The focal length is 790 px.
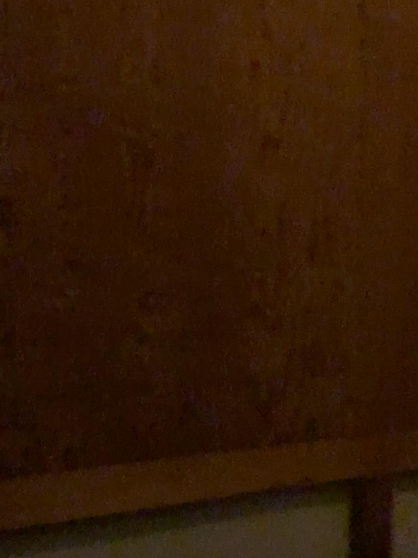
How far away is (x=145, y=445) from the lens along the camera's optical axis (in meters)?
1.66

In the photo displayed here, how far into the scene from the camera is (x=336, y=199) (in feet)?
6.11

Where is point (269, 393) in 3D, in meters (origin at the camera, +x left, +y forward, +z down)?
(-0.14, 1.80, 0.26)

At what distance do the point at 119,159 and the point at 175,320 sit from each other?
36 centimetres

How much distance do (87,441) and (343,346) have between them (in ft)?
2.17

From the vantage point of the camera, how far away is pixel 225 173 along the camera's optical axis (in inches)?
67.8

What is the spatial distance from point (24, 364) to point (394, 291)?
93cm

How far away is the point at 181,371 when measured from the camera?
1.69m

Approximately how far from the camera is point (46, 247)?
1.54 metres

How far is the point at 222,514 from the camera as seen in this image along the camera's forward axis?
5.84 ft

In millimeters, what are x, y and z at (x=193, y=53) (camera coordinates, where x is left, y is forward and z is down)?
(34, 1670, -480)

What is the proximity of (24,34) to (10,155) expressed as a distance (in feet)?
0.76

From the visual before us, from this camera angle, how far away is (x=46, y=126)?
1.52 m

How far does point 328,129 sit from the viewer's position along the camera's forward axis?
184 centimetres

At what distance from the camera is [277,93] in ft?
5.82

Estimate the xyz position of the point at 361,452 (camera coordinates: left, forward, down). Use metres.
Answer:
(-0.37, 1.93, 0.43)
